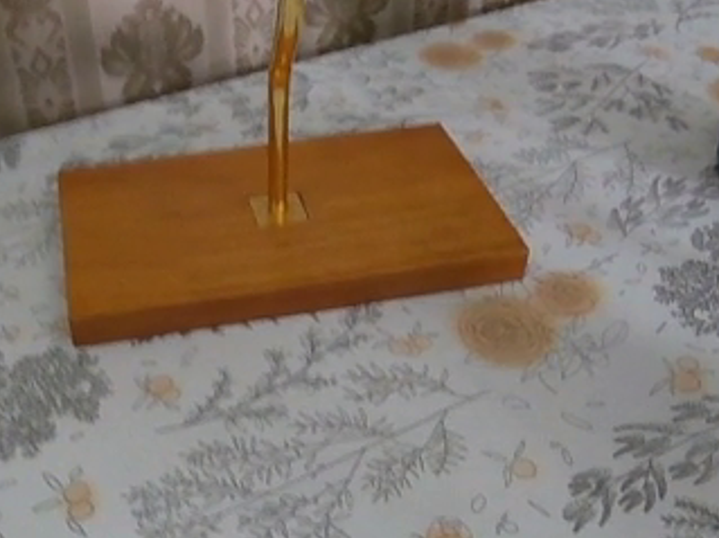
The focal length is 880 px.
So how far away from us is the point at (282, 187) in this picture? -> 42.4cm
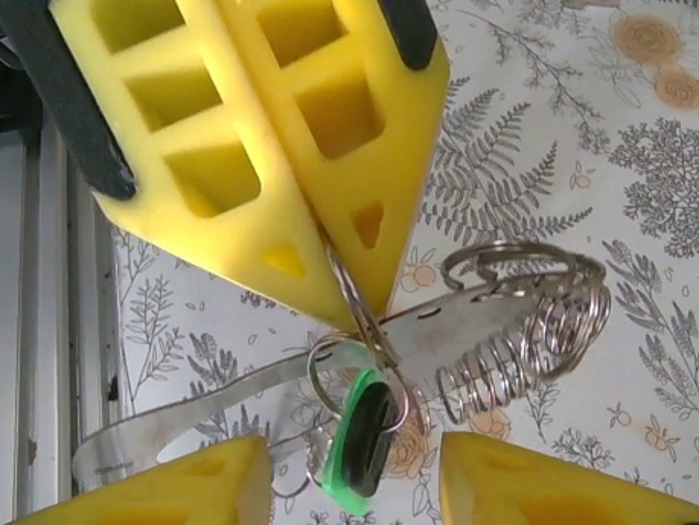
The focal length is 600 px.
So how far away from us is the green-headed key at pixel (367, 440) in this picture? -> 9.7cm
